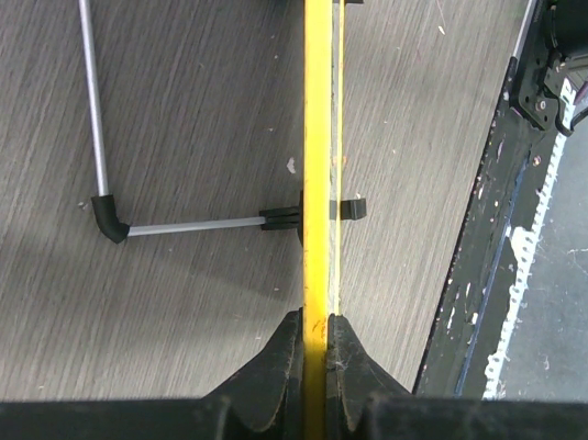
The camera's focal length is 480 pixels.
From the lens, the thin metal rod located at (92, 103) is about 23.8 centimeters away.
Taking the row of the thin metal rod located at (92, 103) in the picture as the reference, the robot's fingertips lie below it.
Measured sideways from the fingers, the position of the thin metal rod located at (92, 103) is 11.2 centimeters to the left.
